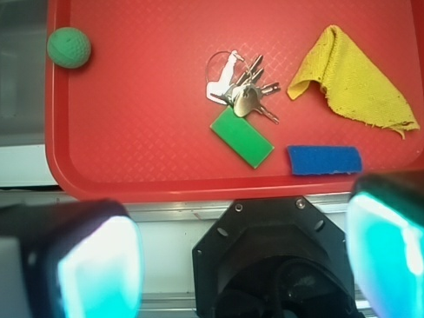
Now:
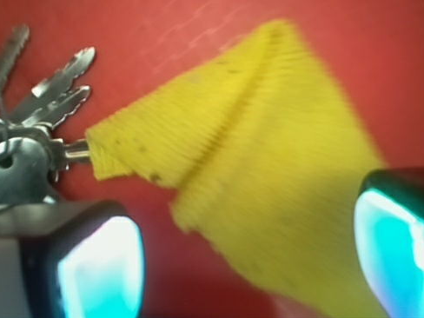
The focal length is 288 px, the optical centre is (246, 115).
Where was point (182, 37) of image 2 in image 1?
[290, 47]
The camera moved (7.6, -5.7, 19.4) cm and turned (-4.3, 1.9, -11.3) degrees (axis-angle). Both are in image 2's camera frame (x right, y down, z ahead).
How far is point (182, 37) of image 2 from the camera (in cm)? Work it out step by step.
Match in image 1: (290, 47)
Lens distortion: small
Without the rotation = (290, 47) rotated by (4.3, -1.9, 11.3) degrees = (296, 34)
Disparity in x = 296 - 182 = 114 px
Pixels from centre = 296 - 246 = 50 px
Depth = (focal length × move right - pixels from centre × move ahead) / disparity = (288 × 7.6 - 50 × 19.4) / 114 = (2188.8 - 970) / 114 = 1218.8 / 114 = 10.7 cm
